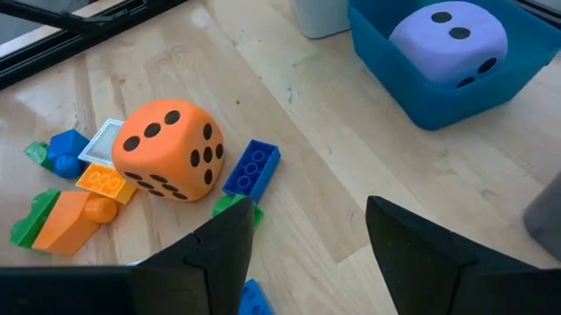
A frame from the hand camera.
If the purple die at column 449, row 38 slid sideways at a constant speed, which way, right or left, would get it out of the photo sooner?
right
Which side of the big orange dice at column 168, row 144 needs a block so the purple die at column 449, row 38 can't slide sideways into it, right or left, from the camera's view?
right
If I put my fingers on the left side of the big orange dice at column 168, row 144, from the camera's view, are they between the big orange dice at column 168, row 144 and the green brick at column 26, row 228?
yes
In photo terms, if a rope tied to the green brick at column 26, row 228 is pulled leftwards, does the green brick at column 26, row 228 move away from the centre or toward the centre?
away from the centre
